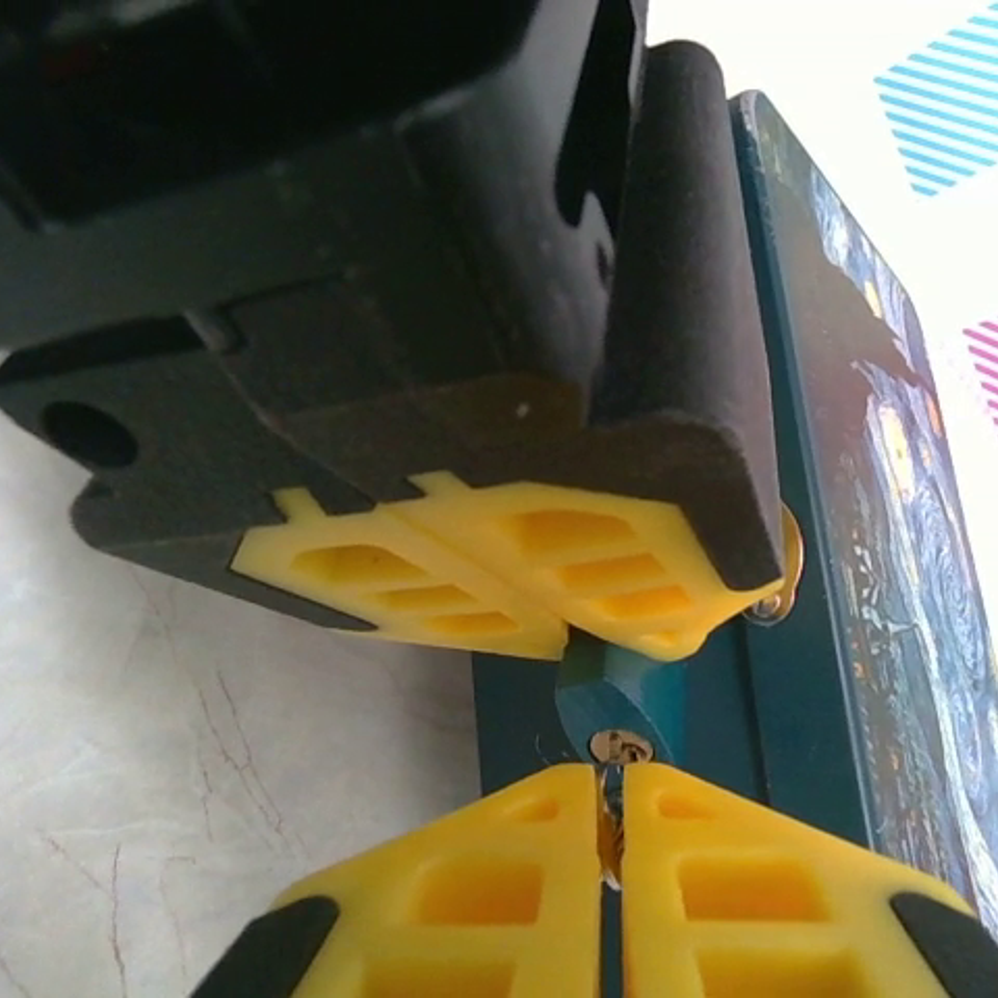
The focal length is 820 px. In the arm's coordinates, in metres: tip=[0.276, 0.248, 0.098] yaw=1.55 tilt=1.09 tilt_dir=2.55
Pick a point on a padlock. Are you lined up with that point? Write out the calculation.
Padlock: at (620, 745)
Going straight down, the gripper lands at: (266, 819)
Error right in the image ≈ 0.007 m
Error up in the image ≈ 0.008 m
Image right, in the arm's axes = (cos(yaw), sin(yaw)) = (cos(1.55), sin(1.55)) = (0.021, 1.000)
Image up, in the arm's axes = (-sin(yaw), cos(yaw)) = (-1.000, 0.021)
Move = error right × image right + error up × image up = 0.007 × (0.021, 1.000) + 0.008 × (-1.000, 0.021) = (-0.008, 0.007) m
New position = tip + move = (0.276, 0.248) + (-0.008, 0.007) = (0.268, 0.255) m
Length of the move = √((-0.008)² + 0.007²) = 0.011 m
Lined up (within 0.02 m)? 0.011 < 0.02, so yes
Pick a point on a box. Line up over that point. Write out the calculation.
Box: at (909, 541)
Going straight down, the gripper lands at: (266, 819)
Error right in the image ≈ 0.089 m
Error up in the image ≈ 0.054 m
Image right, in the arm's axes = (cos(yaw), sin(yaw)) = (cos(1.55), sin(1.55)) = (0.021, 1.000)
Image up, in the arm's axes = (-sin(yaw), cos(yaw)) = (-1.000, 0.021)
Move = error right × image right + error up × image up = 0.089 × (0.021, 1.000) + 0.054 × (-1.000, 0.021) = (-0.052, 0.090) m
New position = tip + move = (0.276, 0.248) + (-0.052, 0.090) = (0.224, 0.338) m
Length of the move = √((-0.052)² + 0.090²) = 0.104 m
Lined up to begin with (within 0.02 m)? 0.104 ≥ 0.02, so no
